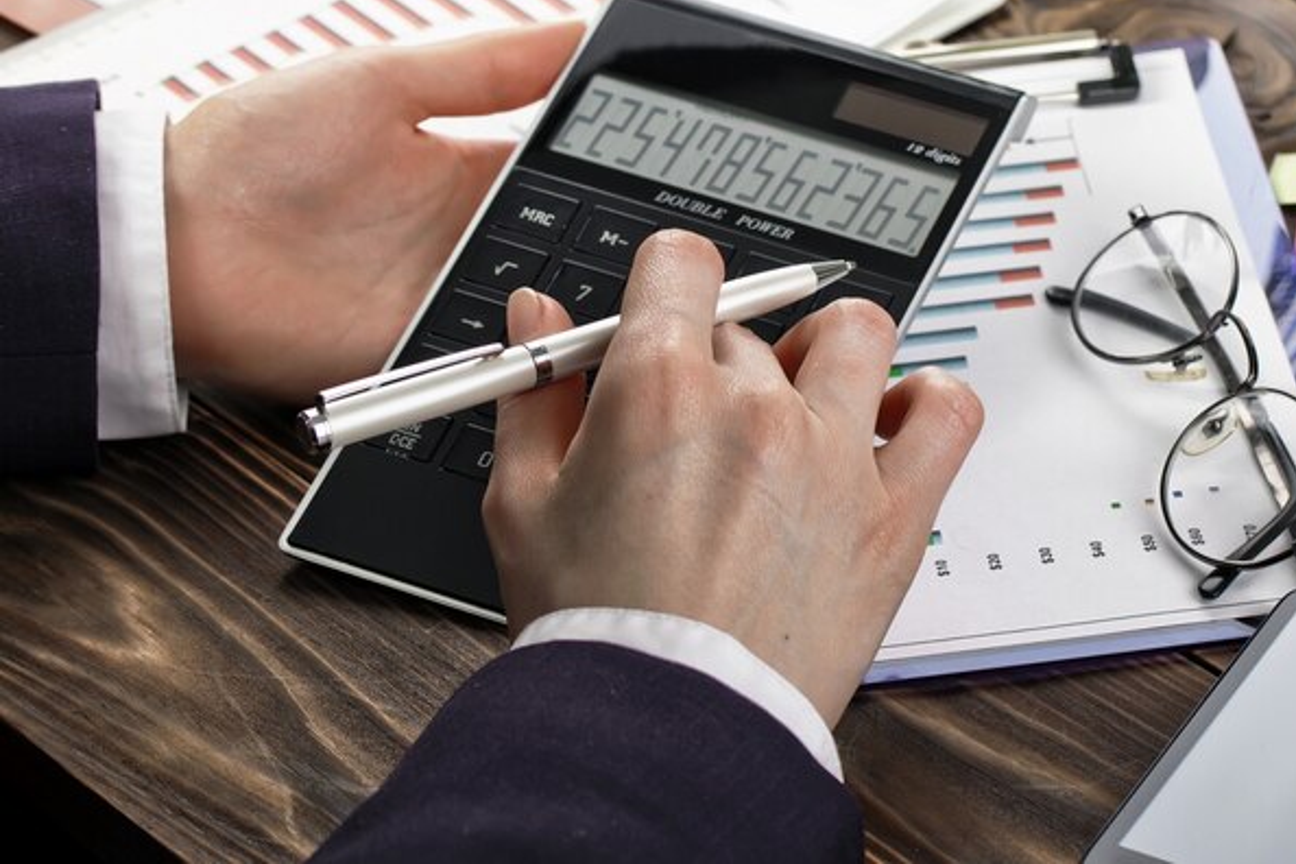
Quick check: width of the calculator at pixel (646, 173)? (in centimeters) 13.3 centimeters.
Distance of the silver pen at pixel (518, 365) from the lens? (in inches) 33.5 inches.
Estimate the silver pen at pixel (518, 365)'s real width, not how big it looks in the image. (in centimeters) 1.0 centimeters.
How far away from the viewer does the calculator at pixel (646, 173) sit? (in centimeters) 95.5 centimeters.
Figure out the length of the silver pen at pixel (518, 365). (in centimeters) 14.4 centimeters.
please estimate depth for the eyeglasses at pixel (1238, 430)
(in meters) 0.918 meters.
